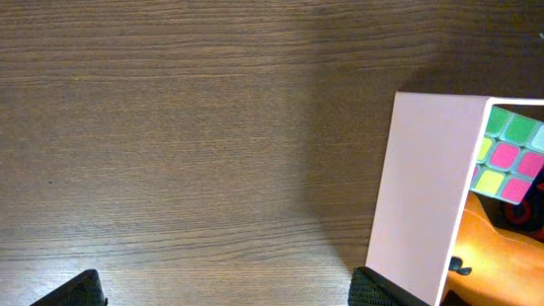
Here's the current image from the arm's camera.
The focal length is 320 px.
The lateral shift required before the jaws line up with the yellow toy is 0.200 m to the right.
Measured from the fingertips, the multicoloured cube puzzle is 0.227 m away.
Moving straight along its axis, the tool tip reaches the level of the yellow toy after 0.105 m.
